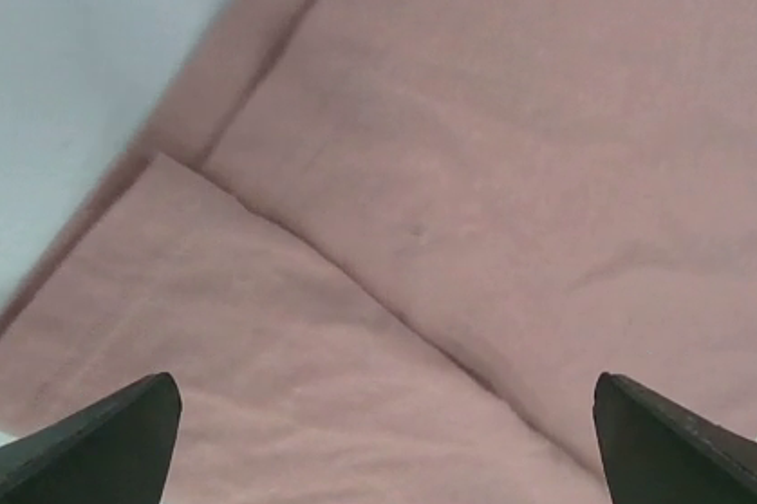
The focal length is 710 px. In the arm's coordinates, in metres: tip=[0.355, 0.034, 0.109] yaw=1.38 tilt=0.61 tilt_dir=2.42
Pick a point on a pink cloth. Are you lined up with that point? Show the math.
Pink cloth: pixel (580, 123)
Where the gripper would land if lowered straight down: (284, 263)
Offset right in the picture ~ 0.107 m
Offset up in the picture ~ 0.040 m
Picture right, in the arm's axes = (cos(yaw), sin(yaw)) = (cos(1.38), sin(1.38)) = (0.190, 0.982)
Picture up, in the arm's axes = (-sin(yaw), cos(yaw)) = (-0.982, 0.190)
Move = offset right * picture right + offset up * picture up = 0.107 * (0.190, 0.982) + 0.040 * (-0.982, 0.190) = (-0.019, 0.113) m
Goal = tip + move = (0.355, 0.034) + (-0.019, 0.113) = (0.336, 0.147) m
Distance to move = sqrt((-0.019)**2 + 0.113**2) = 0.115 m
Lined up (within 0.02 m)? 0.115 >= 0.02, so no
